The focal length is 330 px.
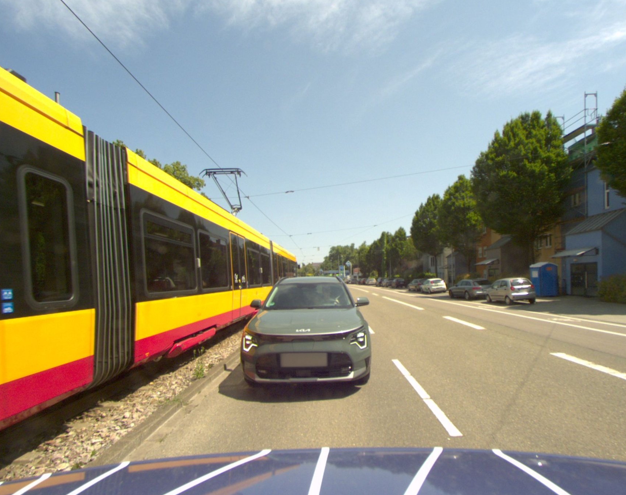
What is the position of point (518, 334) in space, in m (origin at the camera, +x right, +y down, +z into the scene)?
(5.62, 2.38, 8.67)

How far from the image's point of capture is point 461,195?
35465 mm

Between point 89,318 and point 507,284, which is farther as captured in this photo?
point 507,284

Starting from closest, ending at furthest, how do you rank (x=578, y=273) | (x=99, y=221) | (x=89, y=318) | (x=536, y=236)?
(x=89, y=318) → (x=99, y=221) → (x=578, y=273) → (x=536, y=236)

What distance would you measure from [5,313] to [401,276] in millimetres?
61894

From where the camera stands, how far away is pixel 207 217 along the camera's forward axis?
7554 millimetres

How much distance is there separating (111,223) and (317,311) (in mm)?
3518

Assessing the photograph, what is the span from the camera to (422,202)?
4732cm

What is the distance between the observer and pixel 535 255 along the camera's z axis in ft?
93.4

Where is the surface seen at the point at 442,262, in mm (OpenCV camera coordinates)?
(20117, 2497, 50746)

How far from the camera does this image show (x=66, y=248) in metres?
3.45

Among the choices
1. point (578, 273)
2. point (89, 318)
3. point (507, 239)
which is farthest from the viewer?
point (507, 239)

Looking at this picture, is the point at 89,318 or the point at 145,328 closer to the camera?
the point at 89,318

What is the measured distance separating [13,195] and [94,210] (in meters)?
1.00

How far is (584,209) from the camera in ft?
75.8

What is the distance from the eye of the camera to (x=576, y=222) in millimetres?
23094

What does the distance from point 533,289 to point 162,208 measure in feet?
63.4

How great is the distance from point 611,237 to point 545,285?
169 inches

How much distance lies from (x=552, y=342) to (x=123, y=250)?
29.4 feet

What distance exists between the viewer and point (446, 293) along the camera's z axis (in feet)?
106

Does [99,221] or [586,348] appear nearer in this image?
[99,221]

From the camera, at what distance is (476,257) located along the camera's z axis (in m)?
40.2

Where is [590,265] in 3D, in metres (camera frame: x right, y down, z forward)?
(16.41, 1.12, 19.00)
